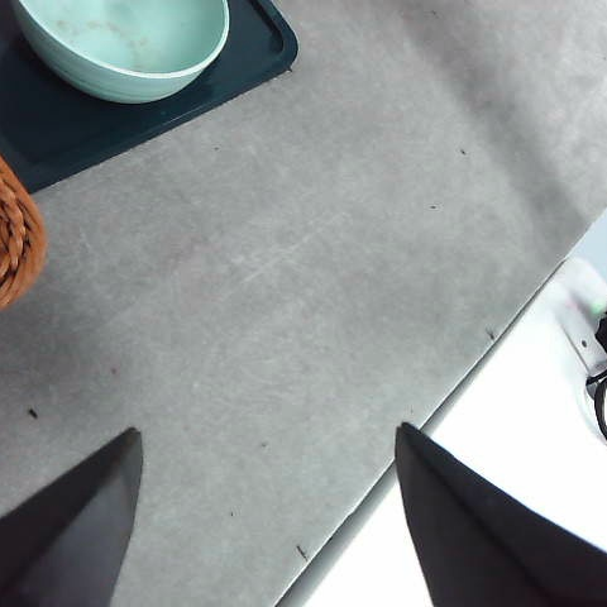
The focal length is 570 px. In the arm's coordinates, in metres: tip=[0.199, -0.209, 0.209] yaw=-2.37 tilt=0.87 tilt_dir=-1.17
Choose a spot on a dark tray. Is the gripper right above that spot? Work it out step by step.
Dark tray: pixel (52, 132)
Where the gripper would land: (122, 517)
Offset right in the image: about -0.064 m
Offset up in the image: about 0.201 m
Image right, in the arm's axes = (cos(yaw), sin(yaw)) = (cos(-2.37), sin(-2.37)) = (-0.717, -0.697)
Image up, in the arm's axes = (-sin(yaw), cos(yaw)) = (0.697, -0.717)
Move = offset right * image right + offset up * image up = -0.064 * (-0.717, -0.697) + 0.201 * (0.697, -0.717) = (0.186, -0.100) m
Target = tip + move = (0.199, -0.209) + (0.186, -0.100) = (0.385, -0.309) m
Length of the move = sqrt(0.186^2 + (-0.100)^2) = 0.211 m
Lined up (within 0.02 m)? 0.211 >= 0.02, so no
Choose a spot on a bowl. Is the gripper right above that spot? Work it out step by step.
Bowl: pixel (125, 51)
Where the gripper would land: (122, 517)
Offset right in the image: about -0.031 m
Offset up in the image: about 0.275 m
Image right, in the arm's axes = (cos(yaw), sin(yaw)) = (cos(-2.37), sin(-2.37)) = (-0.717, -0.697)
Image up, in the arm's axes = (-sin(yaw), cos(yaw)) = (0.697, -0.717)
Move = offset right * image right + offset up * image up = -0.031 * (-0.717, -0.697) + 0.275 * (0.697, -0.717) = (0.214, -0.176) m
Target = tip + move = (0.199, -0.209) + (0.214, -0.176) = (0.413, -0.385) m
Length of the move = sqrt(0.214^2 + (-0.176)^2) = 0.277 m
Lined up (within 0.02 m)? 0.277 >= 0.02, so no
